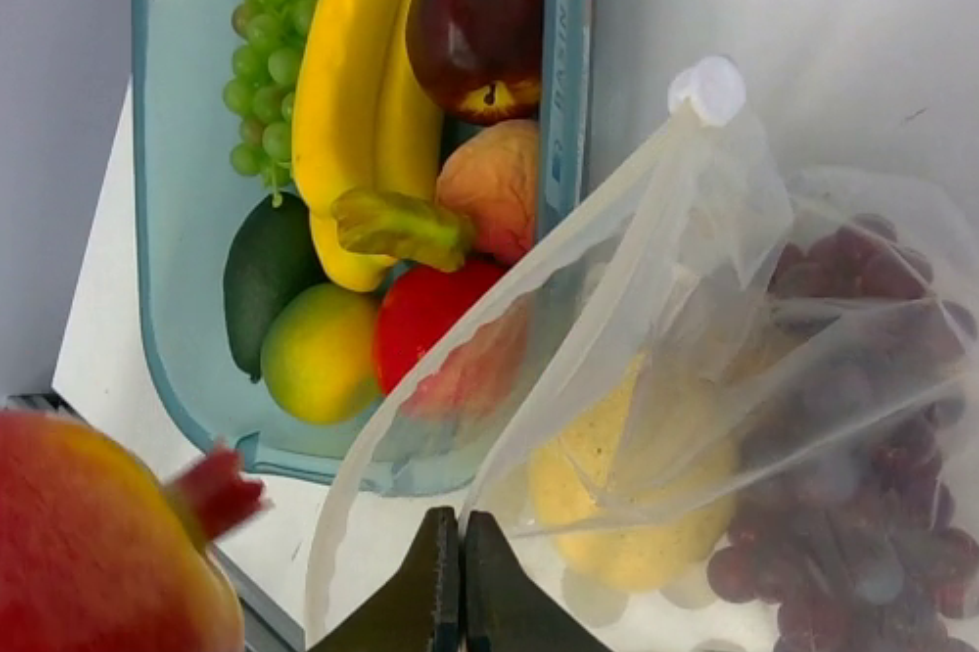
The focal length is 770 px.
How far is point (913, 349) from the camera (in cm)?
30.0
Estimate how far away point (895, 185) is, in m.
0.30
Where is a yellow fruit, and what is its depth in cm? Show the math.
Pixel: (318, 347)
Endpoints: (319, 284), (319, 423)
Apparent span = 423 - 284 = 139 px
Actual span: about 6.9 cm
Distance from the camera = focal length * actual span / apparent span = 770 * 6.9 / 139 = 38.2 cm
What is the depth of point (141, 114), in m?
0.40
